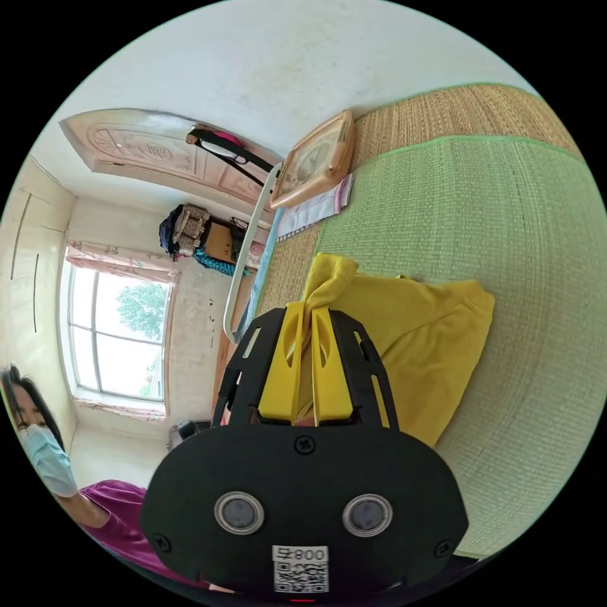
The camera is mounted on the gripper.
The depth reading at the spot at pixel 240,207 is 157.7 cm.
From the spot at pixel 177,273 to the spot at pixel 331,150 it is 272.1 cm.
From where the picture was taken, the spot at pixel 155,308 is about 224.7 cm away.
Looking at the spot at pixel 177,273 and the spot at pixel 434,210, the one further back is the spot at pixel 177,273.
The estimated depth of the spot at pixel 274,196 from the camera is 58.4 cm.
